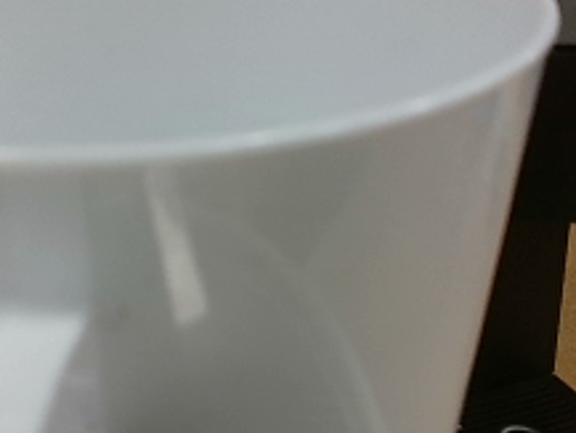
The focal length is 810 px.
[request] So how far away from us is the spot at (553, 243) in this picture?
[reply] around 20.1 in
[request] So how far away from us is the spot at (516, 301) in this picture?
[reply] around 20.4 in
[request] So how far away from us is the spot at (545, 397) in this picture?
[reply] around 21.0 in
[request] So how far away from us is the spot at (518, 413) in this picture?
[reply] around 20.5 in
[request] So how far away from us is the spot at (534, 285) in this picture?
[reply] around 20.4 in
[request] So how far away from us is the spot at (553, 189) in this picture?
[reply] around 14.7 in
